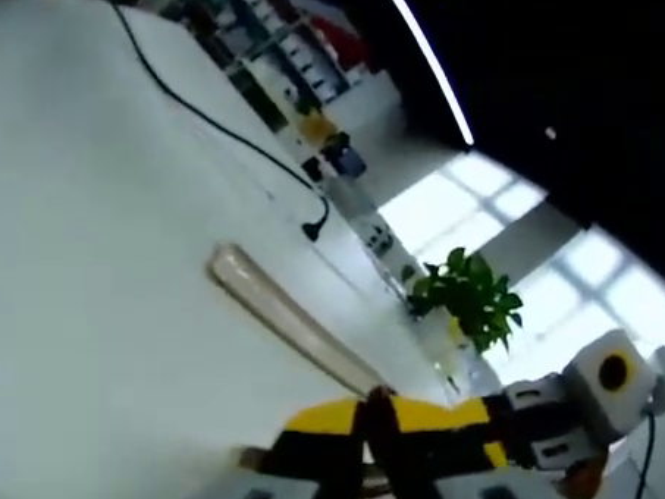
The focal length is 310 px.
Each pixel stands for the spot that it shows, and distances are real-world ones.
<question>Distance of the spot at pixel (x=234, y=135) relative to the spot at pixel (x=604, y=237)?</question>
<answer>~318.3 centimeters</answer>
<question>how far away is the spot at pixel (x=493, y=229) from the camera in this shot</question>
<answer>~298.2 centimeters</answer>
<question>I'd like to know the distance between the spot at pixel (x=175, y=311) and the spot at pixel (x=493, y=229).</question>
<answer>~337.7 centimeters</answer>
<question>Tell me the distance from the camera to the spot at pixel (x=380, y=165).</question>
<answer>~494.7 centimeters</answer>
